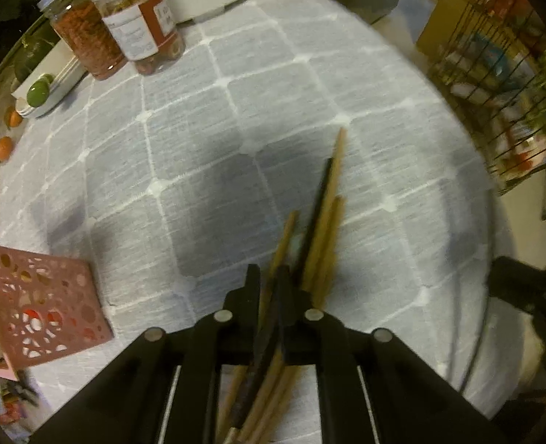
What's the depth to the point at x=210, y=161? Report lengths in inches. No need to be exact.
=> Depth: 6 inches.
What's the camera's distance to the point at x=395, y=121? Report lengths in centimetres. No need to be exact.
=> 15 centimetres or so.
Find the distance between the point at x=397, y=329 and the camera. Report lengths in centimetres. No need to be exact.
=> The camera is 12 centimetres from the point at x=397, y=329.
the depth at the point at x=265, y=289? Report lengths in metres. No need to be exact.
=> Approximately 0.13 metres.
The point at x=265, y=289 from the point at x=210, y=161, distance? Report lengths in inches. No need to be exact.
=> It's about 4 inches.
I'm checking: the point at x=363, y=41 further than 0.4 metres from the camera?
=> no
